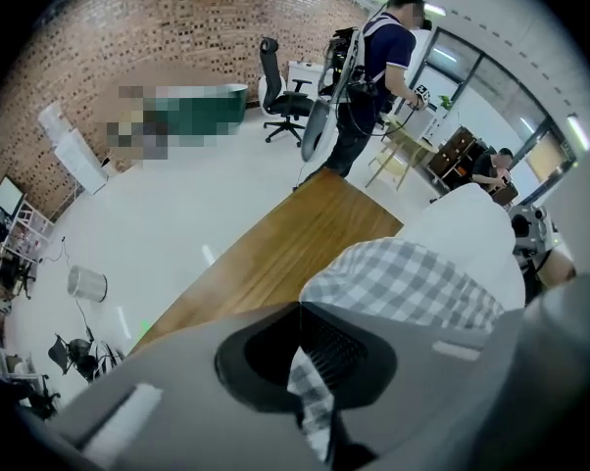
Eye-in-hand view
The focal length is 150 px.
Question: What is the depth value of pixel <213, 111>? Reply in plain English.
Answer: Close to 139 cm.

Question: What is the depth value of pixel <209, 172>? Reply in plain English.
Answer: Pixel <209, 172> sits about 126 cm away.

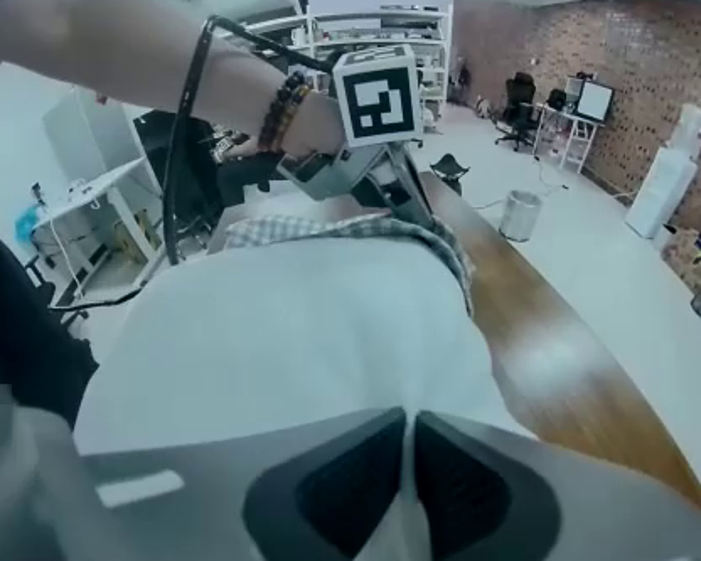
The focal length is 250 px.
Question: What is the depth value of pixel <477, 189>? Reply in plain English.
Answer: Close to 220 cm.

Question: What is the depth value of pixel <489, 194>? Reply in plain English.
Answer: Pixel <489, 194> sits about 211 cm away.

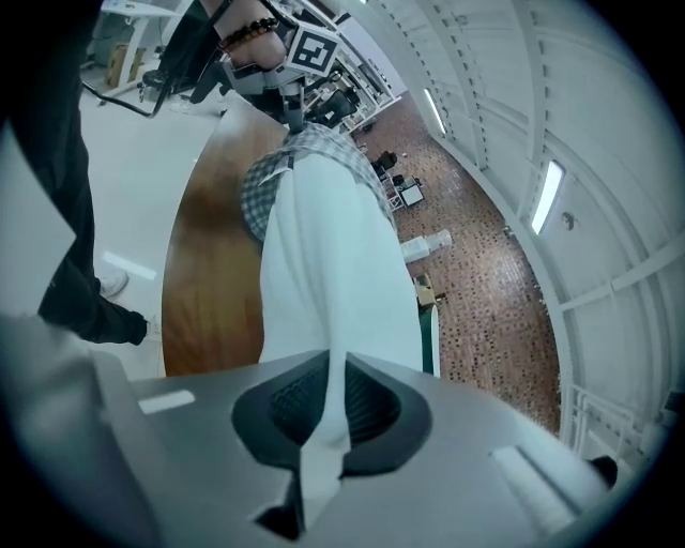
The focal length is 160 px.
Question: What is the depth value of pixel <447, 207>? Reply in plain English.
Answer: Close to 305 cm.

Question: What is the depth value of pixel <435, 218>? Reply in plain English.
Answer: Pixel <435, 218> sits about 317 cm away.

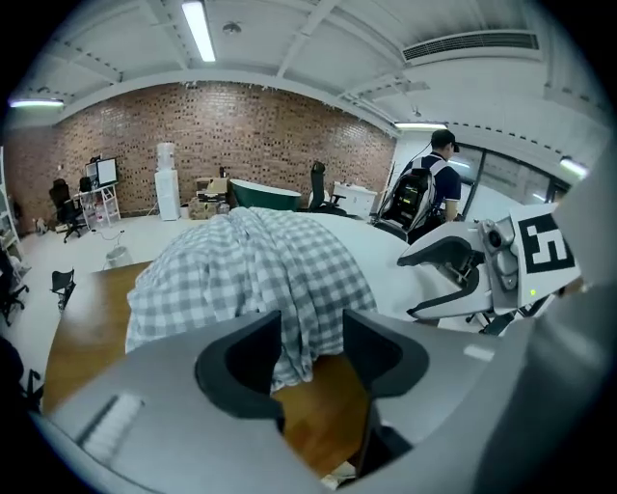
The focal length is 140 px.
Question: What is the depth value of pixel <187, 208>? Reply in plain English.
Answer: Close to 206 cm.

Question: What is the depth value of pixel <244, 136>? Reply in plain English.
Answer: Pixel <244, 136> sits about 222 cm away.

